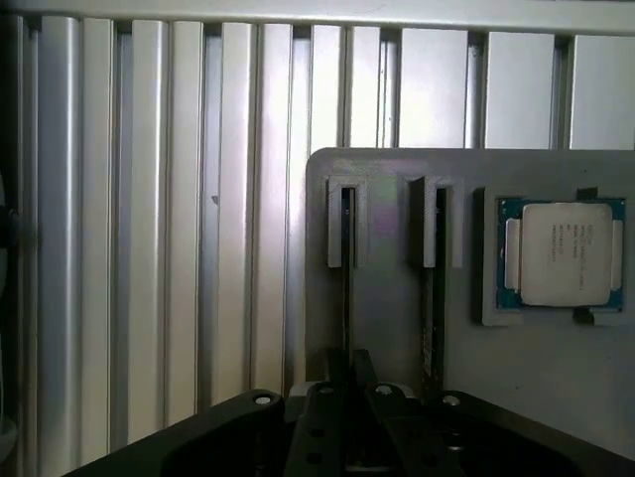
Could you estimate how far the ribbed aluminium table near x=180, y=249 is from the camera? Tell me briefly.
The depth is 18.0 cm.
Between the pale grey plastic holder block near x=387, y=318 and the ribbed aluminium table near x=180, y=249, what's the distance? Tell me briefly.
Estimated: 9.9 cm.
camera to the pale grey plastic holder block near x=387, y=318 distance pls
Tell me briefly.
17.1 cm or so.
